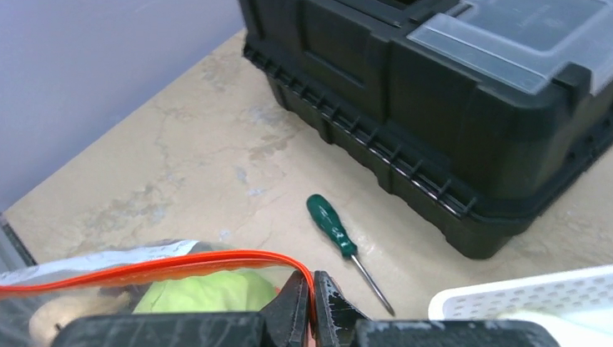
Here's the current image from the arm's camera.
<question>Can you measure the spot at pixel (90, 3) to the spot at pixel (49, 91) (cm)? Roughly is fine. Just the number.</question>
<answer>15</answer>
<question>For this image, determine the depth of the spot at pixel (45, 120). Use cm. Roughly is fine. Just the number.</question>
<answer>58</answer>
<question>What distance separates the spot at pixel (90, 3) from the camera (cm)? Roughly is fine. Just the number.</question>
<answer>57</answer>
